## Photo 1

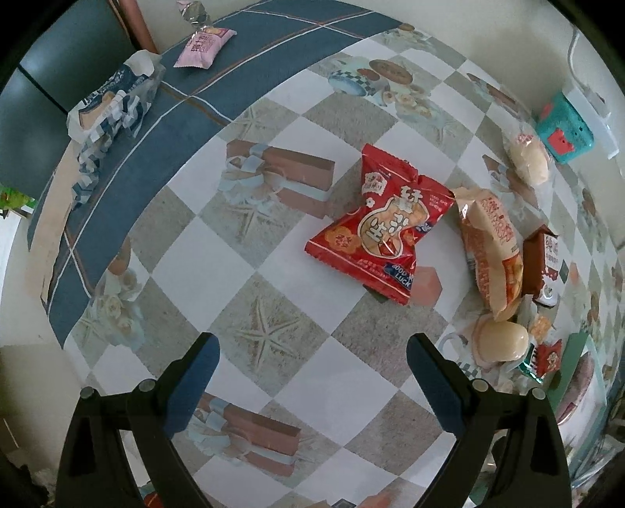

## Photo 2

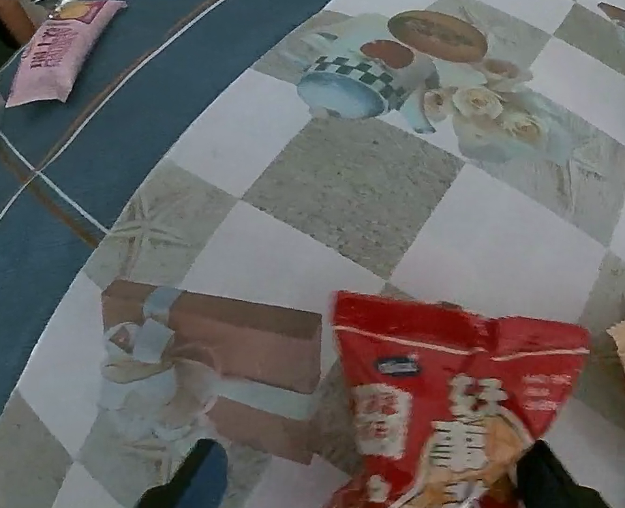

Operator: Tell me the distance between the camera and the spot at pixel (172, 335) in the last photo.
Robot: 14.7 cm
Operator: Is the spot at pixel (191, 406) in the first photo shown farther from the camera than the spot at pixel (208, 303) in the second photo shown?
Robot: no
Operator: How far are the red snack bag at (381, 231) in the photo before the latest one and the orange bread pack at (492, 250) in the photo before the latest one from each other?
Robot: 8.9 cm
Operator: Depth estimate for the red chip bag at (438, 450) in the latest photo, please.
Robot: 8.5 cm
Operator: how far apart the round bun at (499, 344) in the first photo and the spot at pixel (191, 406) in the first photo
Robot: 19.3 cm
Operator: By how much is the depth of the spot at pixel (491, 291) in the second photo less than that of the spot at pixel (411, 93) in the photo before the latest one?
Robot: 5.1 cm
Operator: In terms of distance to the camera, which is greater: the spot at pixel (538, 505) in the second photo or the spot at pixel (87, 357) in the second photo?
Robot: the spot at pixel (87, 357) in the second photo
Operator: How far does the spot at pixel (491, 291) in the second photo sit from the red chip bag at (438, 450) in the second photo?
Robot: 6.9 cm
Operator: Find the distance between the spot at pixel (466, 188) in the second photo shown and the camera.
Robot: 15.4 cm
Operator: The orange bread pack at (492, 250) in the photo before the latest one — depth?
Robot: 13.3 cm
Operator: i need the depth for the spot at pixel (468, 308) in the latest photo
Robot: 13.4 cm
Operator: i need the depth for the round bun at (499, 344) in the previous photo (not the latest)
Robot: 13.0 cm
